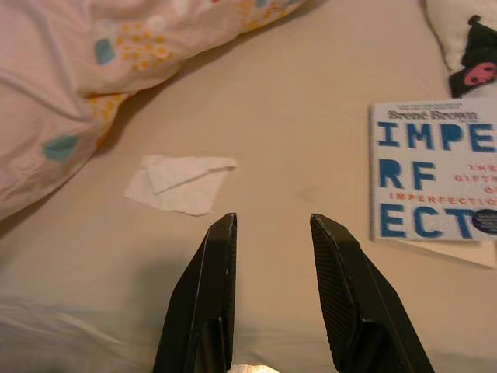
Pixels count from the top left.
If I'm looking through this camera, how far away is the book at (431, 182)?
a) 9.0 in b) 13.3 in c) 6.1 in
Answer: b
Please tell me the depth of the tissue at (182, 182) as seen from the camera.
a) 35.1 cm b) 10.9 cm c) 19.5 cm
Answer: a
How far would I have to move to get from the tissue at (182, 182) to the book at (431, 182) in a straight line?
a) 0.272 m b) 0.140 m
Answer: a
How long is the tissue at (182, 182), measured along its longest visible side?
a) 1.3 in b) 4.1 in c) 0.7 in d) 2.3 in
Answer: b
